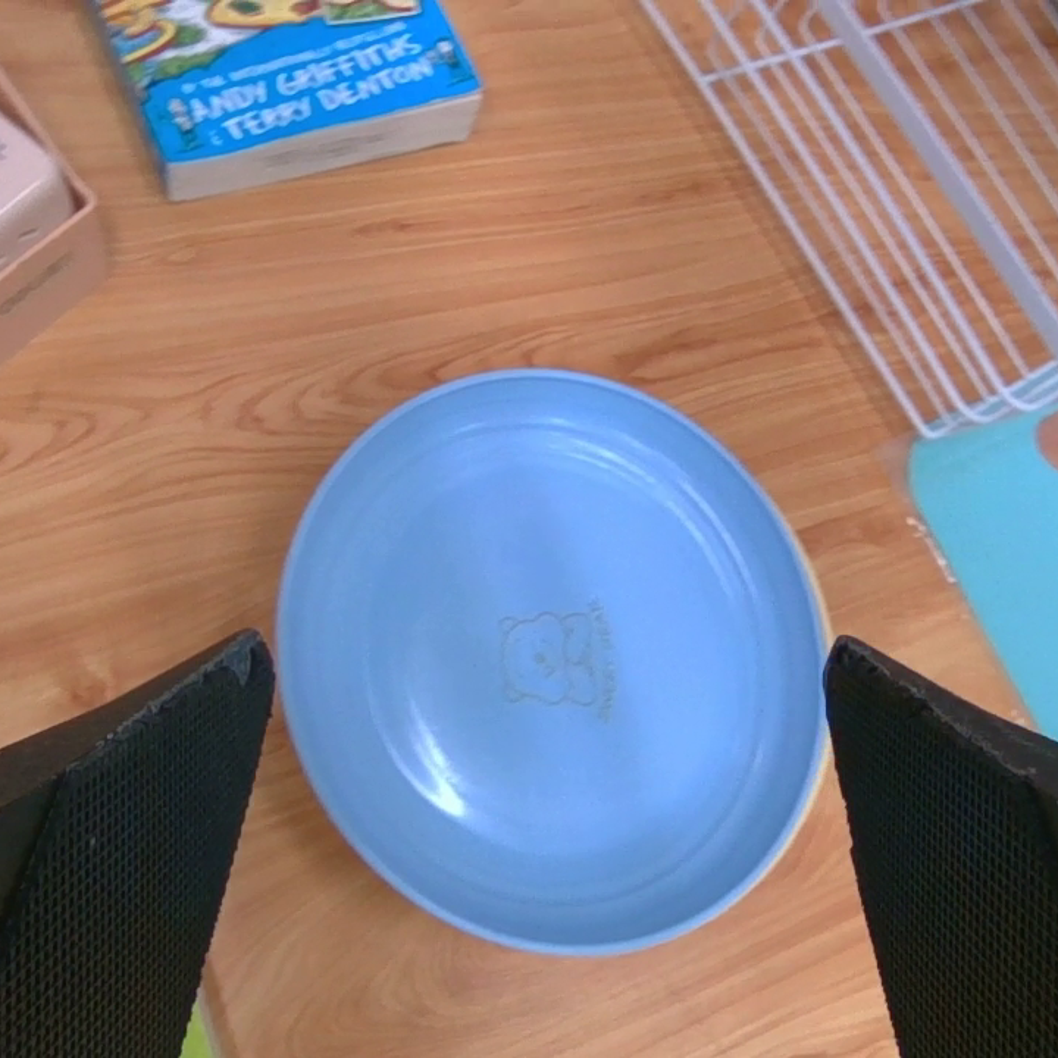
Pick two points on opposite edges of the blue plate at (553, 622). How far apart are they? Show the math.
Real span ≈ 19.8 cm
Opposite edges: (546, 951), (555, 372)
Span in pixels = √((555 − 546)² + (951 − 372)²) = 579 px
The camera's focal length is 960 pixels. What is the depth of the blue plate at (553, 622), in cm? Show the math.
Distance = focal length × real span / span in pixels = 960 × 19.8 / 579 = 32.8 cm
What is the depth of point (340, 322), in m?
0.373
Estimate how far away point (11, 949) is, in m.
0.078
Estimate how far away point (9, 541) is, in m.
0.314
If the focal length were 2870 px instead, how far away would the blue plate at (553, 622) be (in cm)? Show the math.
Distance = focal length × real span / span in pixels = 2870 × 19.8 / 579 = 98.1 cm
